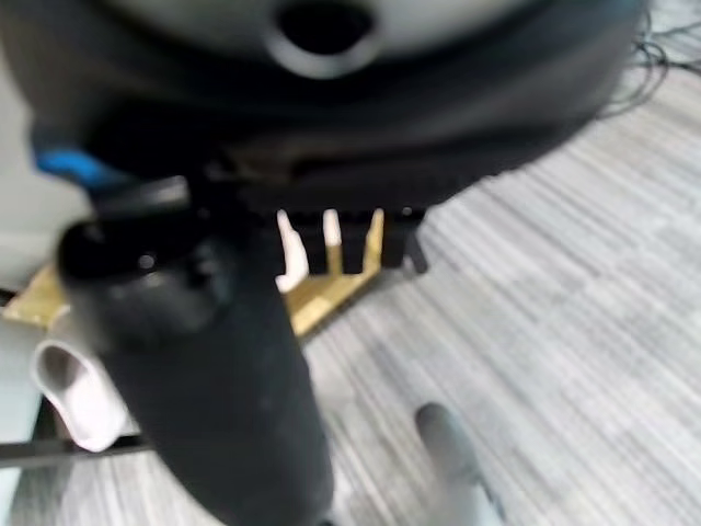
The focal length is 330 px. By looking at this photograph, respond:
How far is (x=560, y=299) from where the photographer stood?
52.1 cm

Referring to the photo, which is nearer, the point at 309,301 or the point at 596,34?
the point at 596,34

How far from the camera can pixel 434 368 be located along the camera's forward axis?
0.553 meters

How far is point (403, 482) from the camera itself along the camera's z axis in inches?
20.39

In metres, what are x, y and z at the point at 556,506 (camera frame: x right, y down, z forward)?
(0.286, 0.320, 0.440)

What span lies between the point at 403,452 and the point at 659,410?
1.195 feet

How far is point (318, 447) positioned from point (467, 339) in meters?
0.522

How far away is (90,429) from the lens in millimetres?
413

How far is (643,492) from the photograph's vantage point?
1.352 feet

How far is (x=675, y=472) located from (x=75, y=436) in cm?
76.6

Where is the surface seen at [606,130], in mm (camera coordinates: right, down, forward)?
(456, -252, 570)

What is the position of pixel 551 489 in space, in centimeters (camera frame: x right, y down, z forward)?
(28.2, 30.0, 44.8)

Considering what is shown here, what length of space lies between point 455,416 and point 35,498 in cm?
95.2

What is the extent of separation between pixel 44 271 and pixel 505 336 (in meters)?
0.707

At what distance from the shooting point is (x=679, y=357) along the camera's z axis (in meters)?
0.444

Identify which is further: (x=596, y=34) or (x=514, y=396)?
(x=514, y=396)

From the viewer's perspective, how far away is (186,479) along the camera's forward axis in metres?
0.068

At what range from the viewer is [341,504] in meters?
0.543

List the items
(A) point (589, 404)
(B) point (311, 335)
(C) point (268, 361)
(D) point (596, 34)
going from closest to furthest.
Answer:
(D) point (596, 34), (C) point (268, 361), (A) point (589, 404), (B) point (311, 335)

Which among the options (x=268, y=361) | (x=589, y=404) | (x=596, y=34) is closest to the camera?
(x=596, y=34)

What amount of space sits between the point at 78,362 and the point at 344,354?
408mm

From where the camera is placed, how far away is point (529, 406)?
489 mm

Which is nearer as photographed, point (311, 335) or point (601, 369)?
point (601, 369)
